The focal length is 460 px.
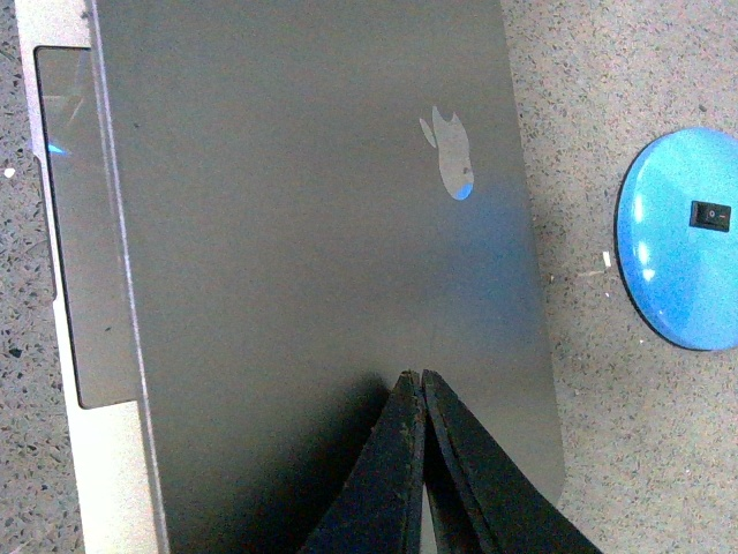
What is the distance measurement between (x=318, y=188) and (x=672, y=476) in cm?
29.7

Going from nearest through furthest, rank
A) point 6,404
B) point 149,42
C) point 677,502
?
point 149,42 → point 6,404 → point 677,502

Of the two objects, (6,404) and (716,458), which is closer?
(6,404)

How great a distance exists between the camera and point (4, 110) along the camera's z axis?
169 mm

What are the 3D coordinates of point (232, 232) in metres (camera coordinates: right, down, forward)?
(-0.024, -0.009, 0.082)

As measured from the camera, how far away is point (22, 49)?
17.0cm

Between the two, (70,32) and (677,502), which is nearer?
(70,32)

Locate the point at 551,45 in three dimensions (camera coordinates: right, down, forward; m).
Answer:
(0.105, -0.137, 0.263)

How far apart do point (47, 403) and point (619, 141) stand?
12.61 inches

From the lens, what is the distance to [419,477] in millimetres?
69

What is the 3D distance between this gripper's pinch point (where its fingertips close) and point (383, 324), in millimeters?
16

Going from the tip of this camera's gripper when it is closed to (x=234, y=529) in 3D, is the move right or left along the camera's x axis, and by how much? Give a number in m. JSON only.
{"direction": "left", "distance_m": 0.031}

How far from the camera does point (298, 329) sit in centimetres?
9.0

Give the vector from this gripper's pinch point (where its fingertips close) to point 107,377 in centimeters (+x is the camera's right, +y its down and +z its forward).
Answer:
(-10.7, 1.4, 7.2)

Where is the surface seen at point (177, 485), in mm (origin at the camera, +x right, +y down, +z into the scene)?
(-30, 32, 71)

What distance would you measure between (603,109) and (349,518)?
0.291 metres

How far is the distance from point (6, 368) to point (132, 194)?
0.141 meters

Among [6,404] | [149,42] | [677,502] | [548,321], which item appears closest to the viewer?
[149,42]

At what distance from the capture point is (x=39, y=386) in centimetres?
16.7

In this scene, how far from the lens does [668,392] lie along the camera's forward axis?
278 mm

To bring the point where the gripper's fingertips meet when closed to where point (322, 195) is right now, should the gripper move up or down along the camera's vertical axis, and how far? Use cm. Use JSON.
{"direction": "up", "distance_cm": 4.1}

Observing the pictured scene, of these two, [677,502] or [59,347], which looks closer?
[59,347]

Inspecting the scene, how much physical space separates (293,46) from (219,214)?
0.138ft

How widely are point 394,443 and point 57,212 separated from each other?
16.5cm

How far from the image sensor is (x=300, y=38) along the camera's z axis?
9.8 cm

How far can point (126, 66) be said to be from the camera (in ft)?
0.233

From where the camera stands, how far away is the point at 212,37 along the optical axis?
0.083m
